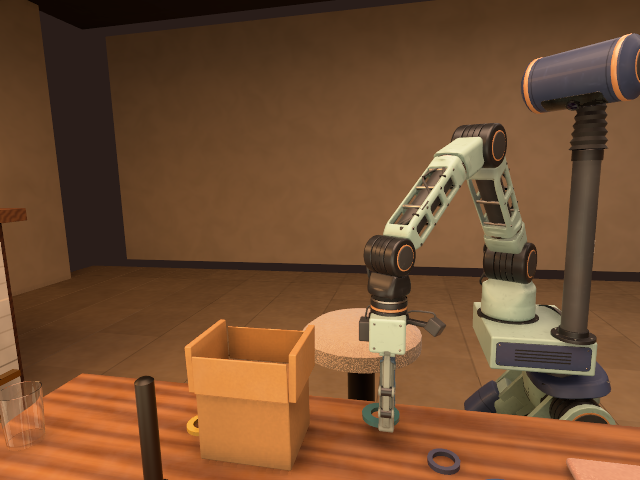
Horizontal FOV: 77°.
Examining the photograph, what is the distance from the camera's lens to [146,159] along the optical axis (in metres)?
6.20

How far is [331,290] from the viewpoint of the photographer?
4500 millimetres

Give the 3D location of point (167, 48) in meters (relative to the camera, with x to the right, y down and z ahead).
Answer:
(-2.216, -2.783, 5.853)

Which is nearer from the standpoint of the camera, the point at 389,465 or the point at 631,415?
the point at 389,465

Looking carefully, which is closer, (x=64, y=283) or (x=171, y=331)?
(x=171, y=331)

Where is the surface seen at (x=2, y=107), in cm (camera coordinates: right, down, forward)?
(-346.6, -144.6, 439.6)

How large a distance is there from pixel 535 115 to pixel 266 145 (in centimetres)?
352.5

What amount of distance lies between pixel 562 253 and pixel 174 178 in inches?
217.90

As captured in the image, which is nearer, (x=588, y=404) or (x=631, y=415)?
(x=588, y=404)

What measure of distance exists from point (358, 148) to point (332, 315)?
429.3 centimetres

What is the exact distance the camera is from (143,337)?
326.9 centimetres

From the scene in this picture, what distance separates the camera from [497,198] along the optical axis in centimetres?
90.5

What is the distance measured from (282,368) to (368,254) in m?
0.23

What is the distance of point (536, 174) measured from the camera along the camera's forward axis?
5083mm

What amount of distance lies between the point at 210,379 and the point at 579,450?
63.0 cm

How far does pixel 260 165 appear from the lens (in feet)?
19.13

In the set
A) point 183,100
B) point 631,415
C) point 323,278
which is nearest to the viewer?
point 631,415

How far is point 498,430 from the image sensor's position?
29.12 inches

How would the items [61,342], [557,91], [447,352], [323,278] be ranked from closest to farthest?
[557,91] → [447,352] → [61,342] → [323,278]

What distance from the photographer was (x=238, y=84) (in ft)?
18.74

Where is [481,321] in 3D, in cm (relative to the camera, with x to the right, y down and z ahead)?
(42.4, 21.4, 105.6)

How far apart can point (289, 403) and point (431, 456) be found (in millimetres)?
254

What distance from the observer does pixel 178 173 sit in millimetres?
6125
